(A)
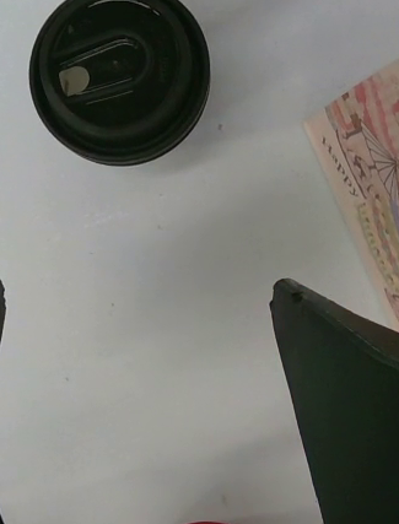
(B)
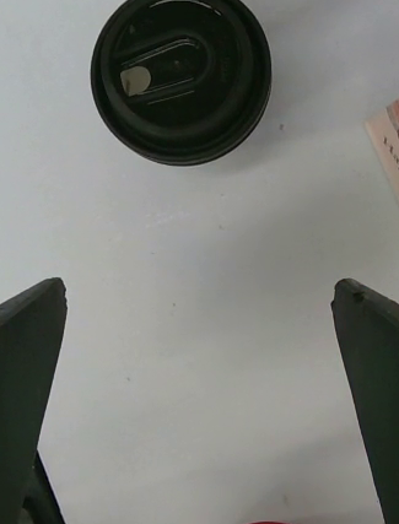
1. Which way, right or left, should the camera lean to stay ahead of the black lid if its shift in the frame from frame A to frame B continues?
Right
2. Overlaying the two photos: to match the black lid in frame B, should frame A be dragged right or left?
Right
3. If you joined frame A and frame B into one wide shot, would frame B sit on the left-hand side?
Yes
